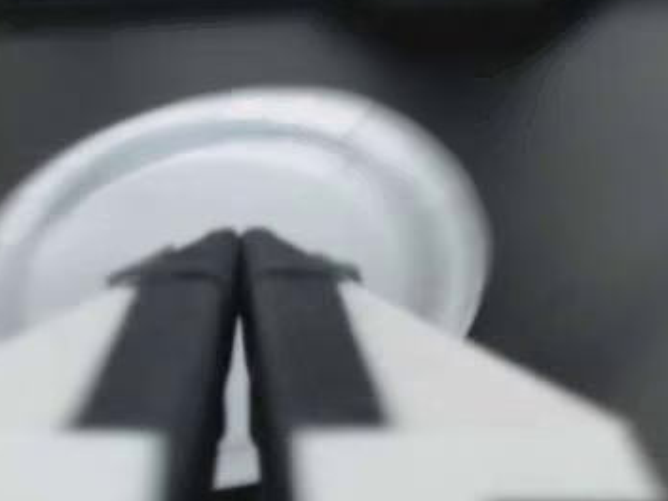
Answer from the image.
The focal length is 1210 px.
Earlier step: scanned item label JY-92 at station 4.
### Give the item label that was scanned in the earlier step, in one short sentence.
The scanned item label was JY-92.

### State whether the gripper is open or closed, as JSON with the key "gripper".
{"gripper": "closed"}

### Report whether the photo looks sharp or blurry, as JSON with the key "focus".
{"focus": "blurry"}

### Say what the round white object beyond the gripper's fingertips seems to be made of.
It looks like smooth ceramic or plastic, though the blur makes it hard to tell which.

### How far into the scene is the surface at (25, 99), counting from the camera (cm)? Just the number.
73.8

